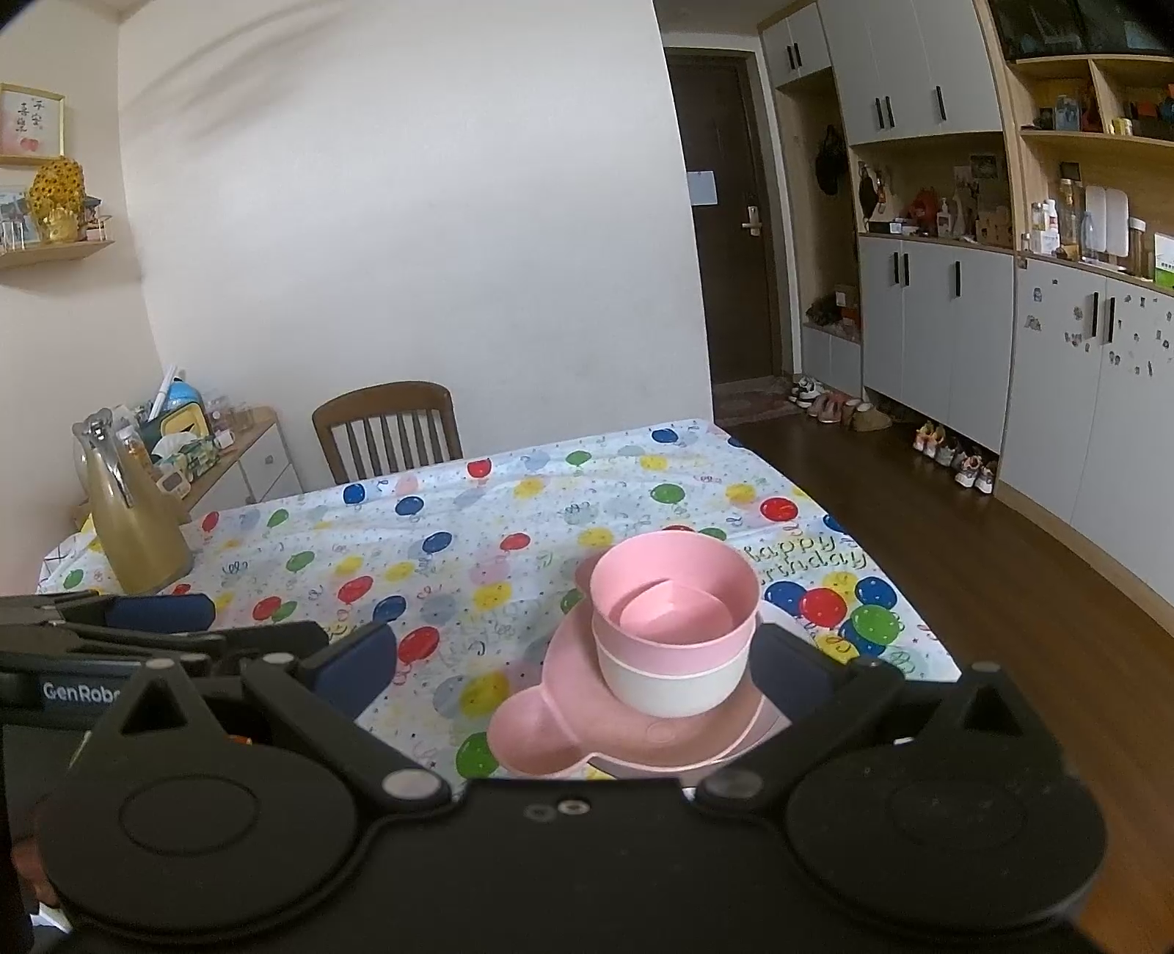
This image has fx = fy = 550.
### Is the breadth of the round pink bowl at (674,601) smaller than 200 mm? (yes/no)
Yes.

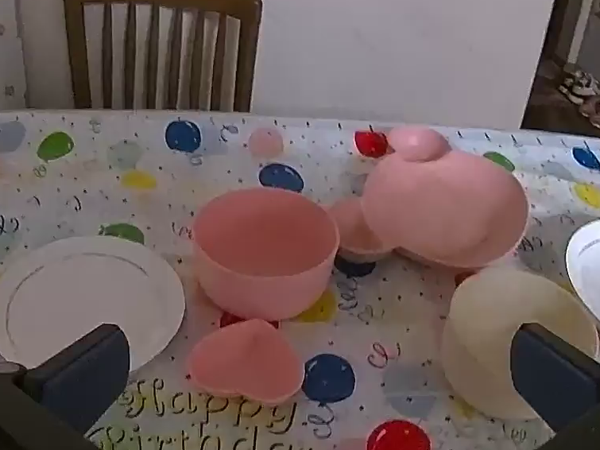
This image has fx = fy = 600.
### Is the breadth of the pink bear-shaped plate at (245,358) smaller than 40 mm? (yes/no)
No.

